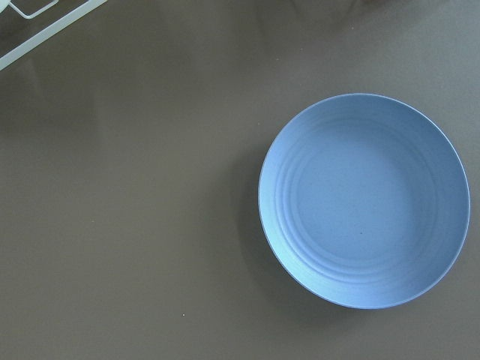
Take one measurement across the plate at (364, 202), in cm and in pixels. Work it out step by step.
Physical size ~ 22.5 cm
Opposite edges: (364, 94), (364, 308)
Apparent size = 308 - 94 = 214 px
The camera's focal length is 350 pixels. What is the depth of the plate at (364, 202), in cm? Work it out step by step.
Distance = focal length * physical size / apparent size = 350 * 22.5 / 214 = 36.8 cm
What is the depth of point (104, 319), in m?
0.36
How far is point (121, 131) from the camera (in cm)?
38.6
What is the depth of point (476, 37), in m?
0.42
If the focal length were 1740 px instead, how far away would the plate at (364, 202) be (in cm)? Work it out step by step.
Distance = focal length * physical size / apparent size = 1740 * 22.5 / 214 = 182.9 cm
